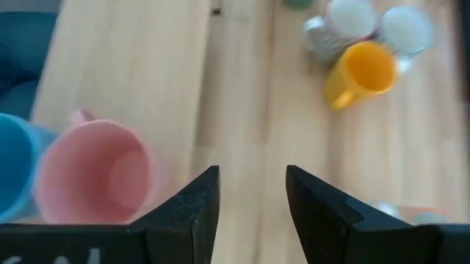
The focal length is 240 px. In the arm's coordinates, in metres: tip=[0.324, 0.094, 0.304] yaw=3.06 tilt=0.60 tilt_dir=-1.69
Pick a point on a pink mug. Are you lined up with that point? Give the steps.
Pink mug: at (100, 186)
Spot straight below the gripper: (237, 186)
Error right in the image ≈ -0.153 m
Error up in the image ≈ -0.003 m
Image right, in the arm's axes = (cos(yaw), sin(yaw)) = (cos(3.06), sin(3.06)) = (-0.997, 0.082)
Image up, in the arm's axes = (-sin(yaw), cos(yaw)) = (-0.082, -0.997)
Move = error right × image right + error up × image up = -0.153 × (-0.997, 0.082) + (-0.003) × (-0.082, -0.997) = (0.153, -0.010) m
New position = tip + move = (0.324, 0.094) + (0.153, -0.010) = (0.477, 0.084) m
Distance to move = √(0.153² + (-0.010)²) = 0.153 m
Lined up (within 0.02 m)? 0.153 ≥ 0.02, so no
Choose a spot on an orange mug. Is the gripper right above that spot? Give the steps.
Orange mug: at (361, 79)
Spot straight below the gripper: (237, 186)
Error right in the image ≈ 0.226 m
Error up in the image ≈ 0.189 m
Image right, in the arm's axes = (cos(yaw), sin(yaw)) = (cos(3.06), sin(3.06)) = (-0.997, 0.082)
Image up, in the arm's axes = (-sin(yaw), cos(yaw)) = (-0.082, -0.997)
Move = error right × image right + error up × image up = 0.226 × (-0.997, 0.082) + 0.189 × (-0.082, -0.997) = (-0.241, -0.170) m
New position = tip + move = (0.324, 0.094) + (-0.241, -0.170) = (0.083, -0.076) m
Distance to move = √((-0.241)² + (-0.170)²) = 0.295 m
Lined up (within 0.02 m)? 0.295 ≥ 0.02, so no
